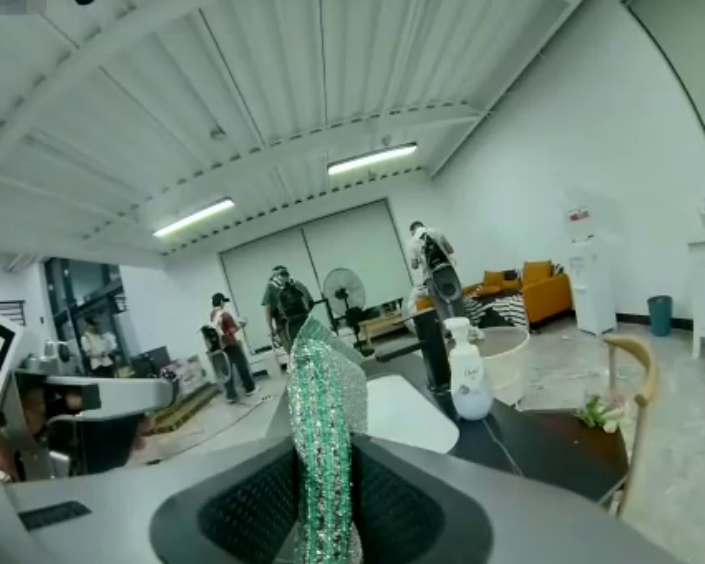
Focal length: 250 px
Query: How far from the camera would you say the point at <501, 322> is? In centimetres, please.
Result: 292.2 cm.
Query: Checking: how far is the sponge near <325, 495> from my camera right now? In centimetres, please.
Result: 7.4 cm.
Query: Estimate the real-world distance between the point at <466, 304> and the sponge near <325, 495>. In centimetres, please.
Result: 374.6 cm.
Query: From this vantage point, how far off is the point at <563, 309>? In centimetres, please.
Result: 246.7 cm.
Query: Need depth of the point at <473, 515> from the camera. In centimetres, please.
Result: 3.9 cm.
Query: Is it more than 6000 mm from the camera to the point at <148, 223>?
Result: No.
